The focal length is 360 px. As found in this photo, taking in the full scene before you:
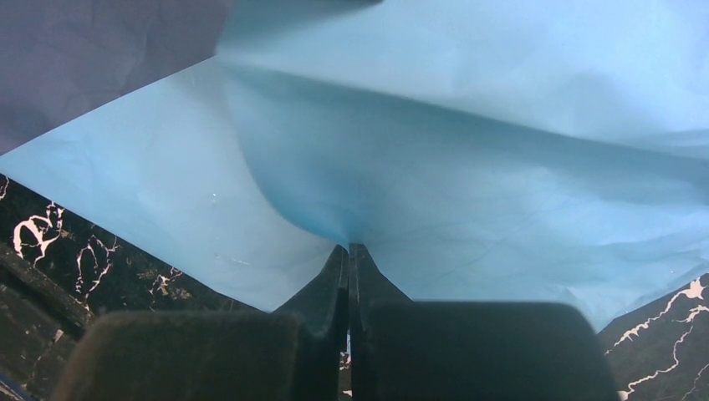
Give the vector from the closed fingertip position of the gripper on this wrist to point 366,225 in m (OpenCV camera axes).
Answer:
(0.014, -0.006, 0.040)

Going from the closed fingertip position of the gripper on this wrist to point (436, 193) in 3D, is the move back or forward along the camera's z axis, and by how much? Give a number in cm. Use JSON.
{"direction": "forward", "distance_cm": 2.9}

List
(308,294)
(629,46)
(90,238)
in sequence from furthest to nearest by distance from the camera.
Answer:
(90,238) → (629,46) → (308,294)

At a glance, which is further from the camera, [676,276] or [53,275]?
[53,275]

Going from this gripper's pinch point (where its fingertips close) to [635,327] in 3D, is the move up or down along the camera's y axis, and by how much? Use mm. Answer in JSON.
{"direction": "down", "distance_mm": 48}

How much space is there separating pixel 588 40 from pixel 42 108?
0.290 meters

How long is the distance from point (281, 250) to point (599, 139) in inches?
6.59

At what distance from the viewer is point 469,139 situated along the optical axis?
169 mm

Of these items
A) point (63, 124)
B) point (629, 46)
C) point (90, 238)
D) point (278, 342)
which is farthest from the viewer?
point (90, 238)

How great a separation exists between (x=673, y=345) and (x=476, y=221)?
128 millimetres

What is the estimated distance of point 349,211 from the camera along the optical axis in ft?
0.623

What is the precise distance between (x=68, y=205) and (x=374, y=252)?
19.2cm

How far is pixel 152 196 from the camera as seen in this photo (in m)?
0.207

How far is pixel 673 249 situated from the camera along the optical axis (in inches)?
6.75

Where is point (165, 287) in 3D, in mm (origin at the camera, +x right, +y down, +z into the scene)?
(-121, 53, 228)

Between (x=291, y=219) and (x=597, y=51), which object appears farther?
(x=291, y=219)

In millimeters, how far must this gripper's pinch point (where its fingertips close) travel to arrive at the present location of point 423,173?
59

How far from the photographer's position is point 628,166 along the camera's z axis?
162 millimetres

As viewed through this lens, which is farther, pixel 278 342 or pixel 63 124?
pixel 63 124

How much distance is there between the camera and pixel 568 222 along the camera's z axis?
0.173 m

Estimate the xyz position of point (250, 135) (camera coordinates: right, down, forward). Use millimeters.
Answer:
(-56, -36, 192)

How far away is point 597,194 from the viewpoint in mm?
169

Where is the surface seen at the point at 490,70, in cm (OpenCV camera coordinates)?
(5.9, -5.8, 15.7)

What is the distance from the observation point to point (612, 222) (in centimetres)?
17.1

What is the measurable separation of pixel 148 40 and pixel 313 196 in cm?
12.6

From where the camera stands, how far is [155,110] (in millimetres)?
197

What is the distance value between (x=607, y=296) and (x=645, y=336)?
0.034 m
